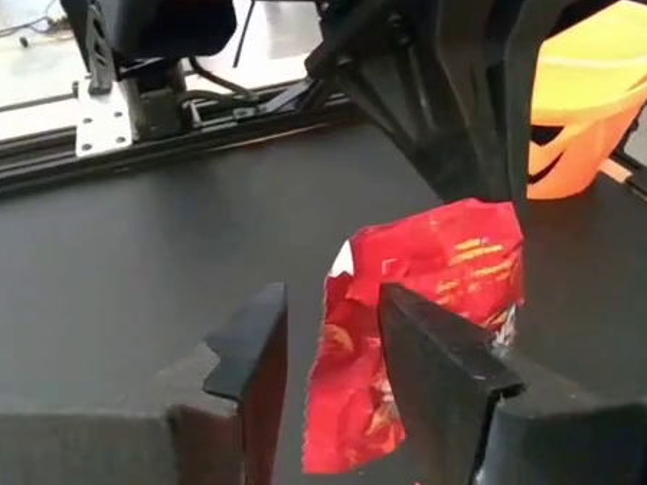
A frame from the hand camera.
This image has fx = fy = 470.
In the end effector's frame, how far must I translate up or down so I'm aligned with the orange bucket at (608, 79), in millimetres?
up: 46 mm
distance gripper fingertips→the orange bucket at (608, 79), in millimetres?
roughly 279 mm
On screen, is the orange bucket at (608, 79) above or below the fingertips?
above
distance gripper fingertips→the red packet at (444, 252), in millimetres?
roughly 28 mm
